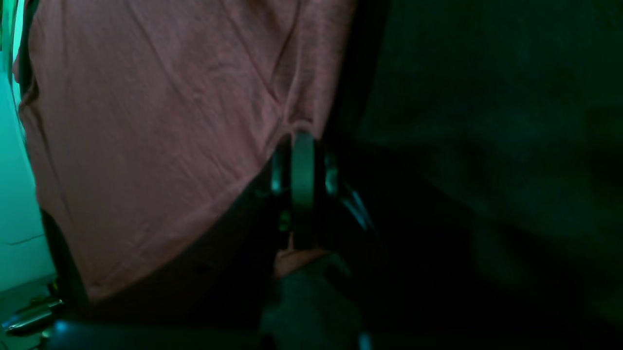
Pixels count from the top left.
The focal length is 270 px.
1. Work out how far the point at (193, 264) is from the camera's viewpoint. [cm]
The point at (193, 264) is at a depth of 5.8 cm.
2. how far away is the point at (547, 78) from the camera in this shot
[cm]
The point at (547, 78) appears at a camera distance of 7.9 cm.
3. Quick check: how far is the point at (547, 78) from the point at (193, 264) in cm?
The point at (193, 264) lies at a distance from the point at (547, 78) of about 11.0 cm.
